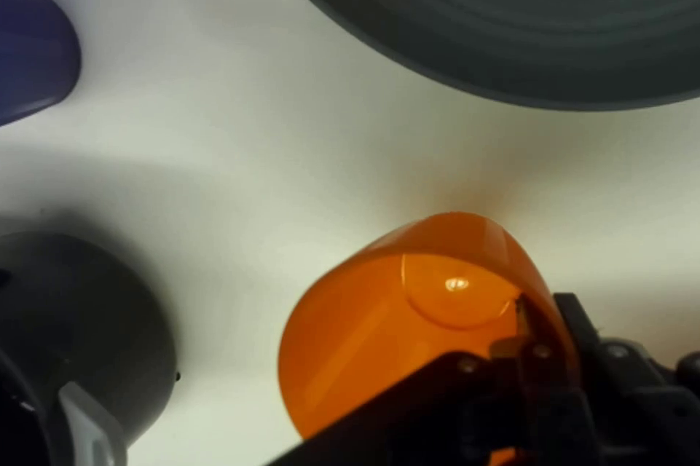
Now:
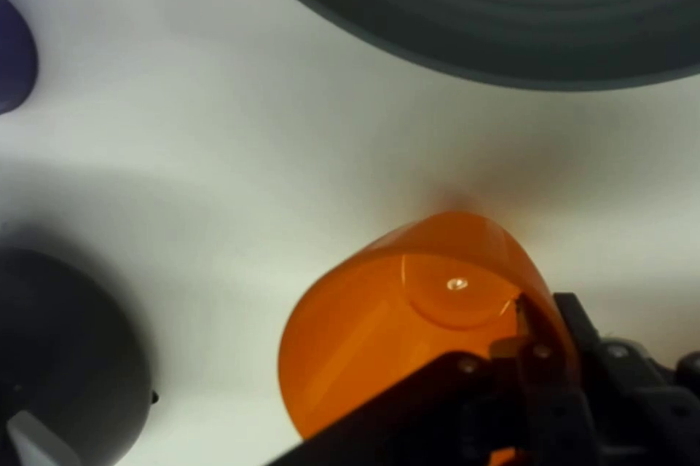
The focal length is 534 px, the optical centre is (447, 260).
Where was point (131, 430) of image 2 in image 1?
[157, 404]
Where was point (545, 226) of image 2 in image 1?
[545, 227]
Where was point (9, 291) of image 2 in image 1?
[53, 273]
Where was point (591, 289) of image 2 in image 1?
[586, 286]
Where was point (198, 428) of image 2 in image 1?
[216, 405]
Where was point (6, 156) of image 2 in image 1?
[46, 146]
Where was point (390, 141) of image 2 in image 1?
[406, 145]
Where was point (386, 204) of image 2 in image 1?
[399, 203]
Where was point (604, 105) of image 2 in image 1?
[603, 118]
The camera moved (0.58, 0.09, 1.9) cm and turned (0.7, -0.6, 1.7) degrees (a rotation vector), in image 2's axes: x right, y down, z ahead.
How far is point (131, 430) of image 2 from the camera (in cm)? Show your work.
Same point in image 1: (157, 404)
Lens distortion: small
Corrected for the turn = (157, 404) rotated by (-0.7, 0.6, -1.7) degrees = (168, 419)
Disparity in x = 168 - 131 = 37 px
Pixels from centre = 168 - 447 = -279 px
Depth = (focal length × move right - pixels from centre × move ahead) / disparity = (534 × 0.58 - (-279) × 1.9) / 37 = (309.72 - (-530.1)) / 37 = 839.82 / 37 = 22.7 cm
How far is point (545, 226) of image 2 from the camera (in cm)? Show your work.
Same point in image 1: (545, 227)
Lens distortion: small
Corrected for the turn = (545, 227) rotated by (-0.7, 0.6, -1.7) degrees = (550, 231)
Disparity in x = 550 - 545 = 5 px, too small to triangulate
Depth by eye ≈ 21.9 cm
